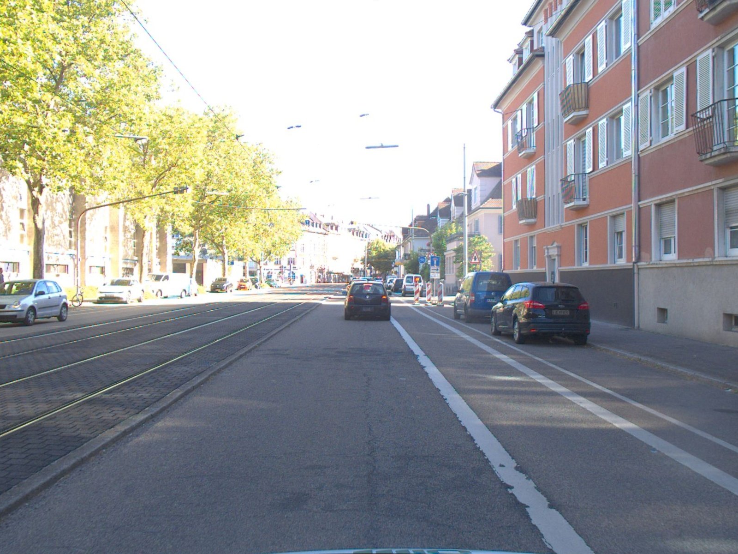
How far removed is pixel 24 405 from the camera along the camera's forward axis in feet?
26.7

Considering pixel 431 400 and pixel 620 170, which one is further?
pixel 620 170

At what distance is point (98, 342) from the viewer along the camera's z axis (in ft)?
53.6

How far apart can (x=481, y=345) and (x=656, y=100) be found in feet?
28.8

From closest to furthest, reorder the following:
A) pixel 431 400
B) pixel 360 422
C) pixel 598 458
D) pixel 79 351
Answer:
1. pixel 598 458
2. pixel 360 422
3. pixel 431 400
4. pixel 79 351

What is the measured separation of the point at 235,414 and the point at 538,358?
326 inches

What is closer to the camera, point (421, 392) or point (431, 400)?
point (431, 400)

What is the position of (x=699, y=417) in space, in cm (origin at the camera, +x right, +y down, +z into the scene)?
(386, 156, 867)

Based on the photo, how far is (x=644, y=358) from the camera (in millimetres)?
14916

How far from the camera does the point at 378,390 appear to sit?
34.0 feet

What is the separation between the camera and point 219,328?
21.0m

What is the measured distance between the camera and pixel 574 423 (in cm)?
820

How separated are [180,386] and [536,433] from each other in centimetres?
483

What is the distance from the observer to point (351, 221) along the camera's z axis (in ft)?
199

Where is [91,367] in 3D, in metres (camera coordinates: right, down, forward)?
(-4.34, 1.35, 11.69)

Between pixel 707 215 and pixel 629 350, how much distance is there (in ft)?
13.6

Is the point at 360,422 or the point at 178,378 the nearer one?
the point at 360,422

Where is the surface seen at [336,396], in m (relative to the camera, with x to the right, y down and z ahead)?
(-0.43, 1.47, 9.62)

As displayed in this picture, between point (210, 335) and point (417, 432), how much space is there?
11.7 m

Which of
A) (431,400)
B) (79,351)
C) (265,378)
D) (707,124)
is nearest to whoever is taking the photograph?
(431,400)

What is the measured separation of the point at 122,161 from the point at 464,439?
38158mm

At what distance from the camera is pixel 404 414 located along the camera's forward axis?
851 cm

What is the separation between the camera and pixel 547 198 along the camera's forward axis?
1286 inches
